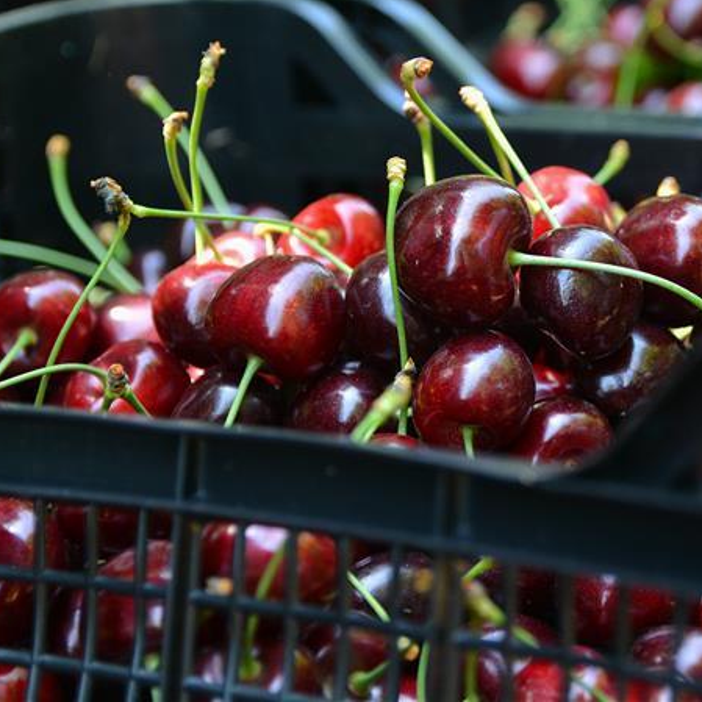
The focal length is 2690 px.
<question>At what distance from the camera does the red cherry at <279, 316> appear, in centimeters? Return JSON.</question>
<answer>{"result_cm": 45.3}</answer>
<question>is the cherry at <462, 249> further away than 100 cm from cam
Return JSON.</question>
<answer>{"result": false}</answer>
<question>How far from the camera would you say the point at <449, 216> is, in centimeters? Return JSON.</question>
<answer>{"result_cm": 44.7}</answer>
